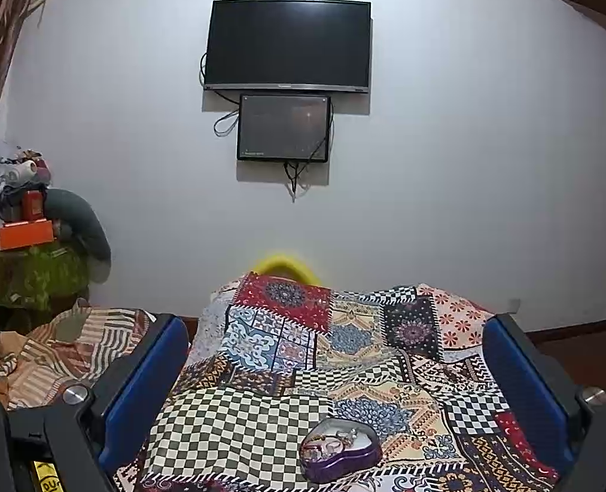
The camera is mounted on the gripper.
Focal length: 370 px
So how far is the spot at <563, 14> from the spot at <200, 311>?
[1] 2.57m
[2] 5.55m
1
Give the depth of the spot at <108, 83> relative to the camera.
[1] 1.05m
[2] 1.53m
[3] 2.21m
2
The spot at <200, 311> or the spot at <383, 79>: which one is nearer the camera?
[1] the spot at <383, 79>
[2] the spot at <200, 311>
1
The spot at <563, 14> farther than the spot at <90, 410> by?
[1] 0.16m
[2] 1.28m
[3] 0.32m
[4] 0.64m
2
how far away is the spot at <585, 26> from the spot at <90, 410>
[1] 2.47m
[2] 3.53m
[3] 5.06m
1
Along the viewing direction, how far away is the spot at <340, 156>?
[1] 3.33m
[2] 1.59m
2
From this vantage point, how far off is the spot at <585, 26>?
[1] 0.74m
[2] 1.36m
2
